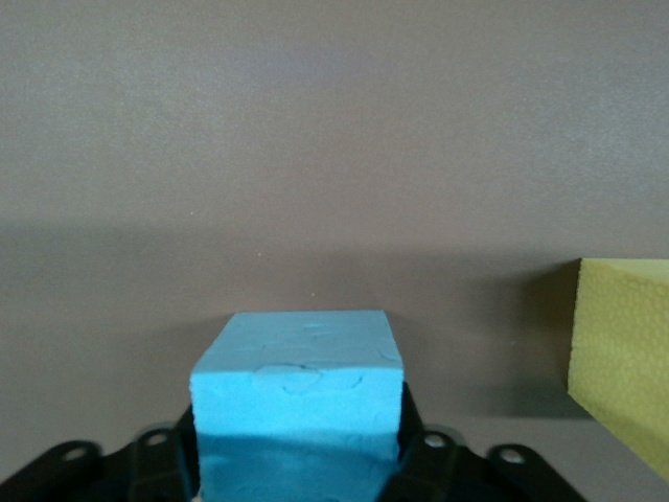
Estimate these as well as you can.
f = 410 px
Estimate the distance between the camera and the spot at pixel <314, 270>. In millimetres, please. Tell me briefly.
Maybe 163 millimeters.
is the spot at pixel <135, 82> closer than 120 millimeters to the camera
no
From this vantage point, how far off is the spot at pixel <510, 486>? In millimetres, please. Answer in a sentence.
It's about 95 millimeters away.
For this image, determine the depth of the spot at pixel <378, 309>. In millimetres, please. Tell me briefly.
Estimated at 166 millimeters.
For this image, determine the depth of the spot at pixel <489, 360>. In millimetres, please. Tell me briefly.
169 millimeters or so.
